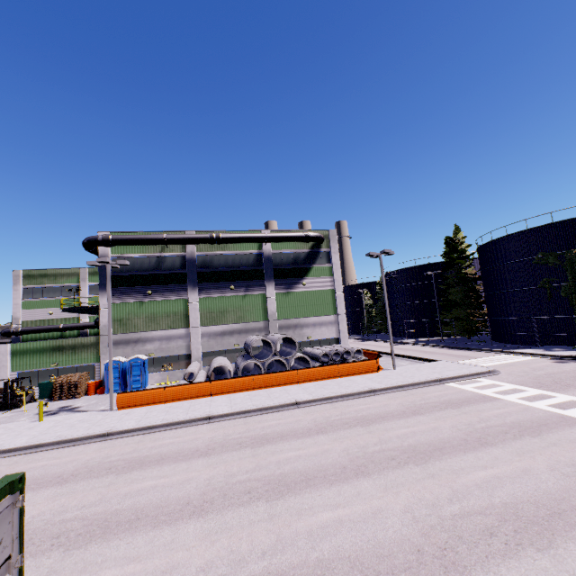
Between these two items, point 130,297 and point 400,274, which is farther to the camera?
point 400,274

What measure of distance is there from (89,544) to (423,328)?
162ft

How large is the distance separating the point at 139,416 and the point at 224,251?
18.1m

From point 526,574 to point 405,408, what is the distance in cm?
987

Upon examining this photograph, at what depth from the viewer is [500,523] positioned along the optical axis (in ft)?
21.9

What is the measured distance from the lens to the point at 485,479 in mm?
8398

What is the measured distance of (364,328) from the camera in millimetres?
68562

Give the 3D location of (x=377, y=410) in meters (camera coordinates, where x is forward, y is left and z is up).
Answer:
(15.04, -4.68, -6.42)

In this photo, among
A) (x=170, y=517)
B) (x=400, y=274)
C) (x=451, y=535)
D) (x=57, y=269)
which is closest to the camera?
(x=451, y=535)

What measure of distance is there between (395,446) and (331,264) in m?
24.3

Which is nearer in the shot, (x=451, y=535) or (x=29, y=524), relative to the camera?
(x=451, y=535)

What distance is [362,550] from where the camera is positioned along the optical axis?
627 centimetres

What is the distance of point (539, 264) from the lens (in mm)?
29516

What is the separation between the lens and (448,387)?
59.6 feet

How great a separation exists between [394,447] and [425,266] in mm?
42966

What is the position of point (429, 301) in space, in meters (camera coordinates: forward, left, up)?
(47.56, -23.41, -2.16)

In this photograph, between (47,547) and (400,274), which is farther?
(400,274)

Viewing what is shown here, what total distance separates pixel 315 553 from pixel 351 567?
82cm

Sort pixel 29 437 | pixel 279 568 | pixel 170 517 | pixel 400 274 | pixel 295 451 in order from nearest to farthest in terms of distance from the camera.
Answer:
1. pixel 279 568
2. pixel 170 517
3. pixel 295 451
4. pixel 29 437
5. pixel 400 274

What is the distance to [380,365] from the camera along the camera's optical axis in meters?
25.5

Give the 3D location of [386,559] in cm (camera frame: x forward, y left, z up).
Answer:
(599, -205, -565)

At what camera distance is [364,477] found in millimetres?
9047

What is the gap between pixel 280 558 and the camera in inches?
246
